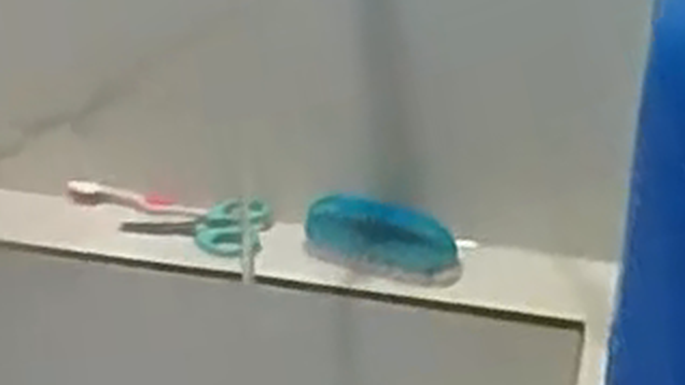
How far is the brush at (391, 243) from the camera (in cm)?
104.9
